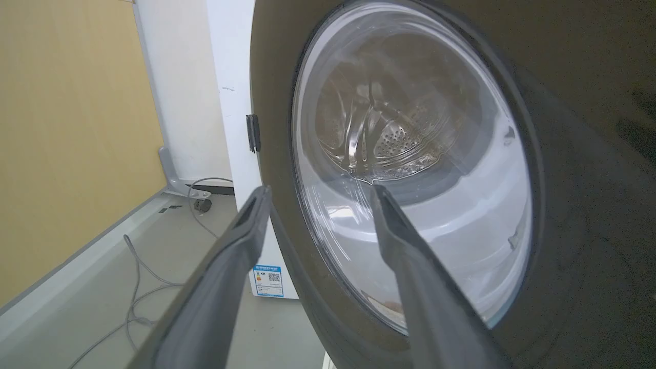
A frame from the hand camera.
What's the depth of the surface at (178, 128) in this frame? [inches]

40.4 inches

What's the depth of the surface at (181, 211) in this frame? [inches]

41.3 inches

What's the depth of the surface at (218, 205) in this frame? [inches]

42.6 inches

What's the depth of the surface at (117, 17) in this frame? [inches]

30.3 inches

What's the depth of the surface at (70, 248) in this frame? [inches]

27.7 inches

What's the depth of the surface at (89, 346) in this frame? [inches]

21.7 inches

